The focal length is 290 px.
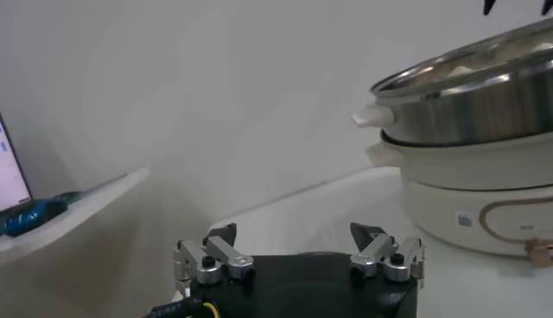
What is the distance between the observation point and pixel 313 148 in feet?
2.391

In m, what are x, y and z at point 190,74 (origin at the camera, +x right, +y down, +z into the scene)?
(-0.209, -0.215, 0.689)

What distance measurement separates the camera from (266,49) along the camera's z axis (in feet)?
2.195

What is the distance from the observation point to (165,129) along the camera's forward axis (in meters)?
0.726

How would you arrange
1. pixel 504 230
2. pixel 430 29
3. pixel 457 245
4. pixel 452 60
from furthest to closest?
pixel 430 29 > pixel 452 60 > pixel 457 245 > pixel 504 230

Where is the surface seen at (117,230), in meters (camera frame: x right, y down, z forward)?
(-0.454, 0.189, 0.805)

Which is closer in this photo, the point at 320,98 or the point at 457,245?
the point at 457,245

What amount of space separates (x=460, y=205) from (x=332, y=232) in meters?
0.232

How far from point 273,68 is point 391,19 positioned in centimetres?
29.0

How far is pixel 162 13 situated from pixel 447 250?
0.728 m

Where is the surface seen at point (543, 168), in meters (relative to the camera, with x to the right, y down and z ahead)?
(0.251, 0.005, 0.266)

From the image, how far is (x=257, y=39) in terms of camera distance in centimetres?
66.3

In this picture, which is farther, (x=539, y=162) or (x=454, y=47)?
(x=454, y=47)

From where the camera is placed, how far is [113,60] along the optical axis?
0.685 metres

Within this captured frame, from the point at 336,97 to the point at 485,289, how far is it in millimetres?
500

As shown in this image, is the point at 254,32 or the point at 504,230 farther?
the point at 254,32

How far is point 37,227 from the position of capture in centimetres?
41.8

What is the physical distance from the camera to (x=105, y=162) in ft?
2.473

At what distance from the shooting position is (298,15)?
647 millimetres

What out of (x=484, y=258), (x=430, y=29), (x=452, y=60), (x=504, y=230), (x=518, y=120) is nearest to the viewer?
(x=518, y=120)

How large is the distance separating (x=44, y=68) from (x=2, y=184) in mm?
296

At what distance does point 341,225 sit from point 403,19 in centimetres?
48.4

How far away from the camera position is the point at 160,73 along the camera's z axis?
0.690 m
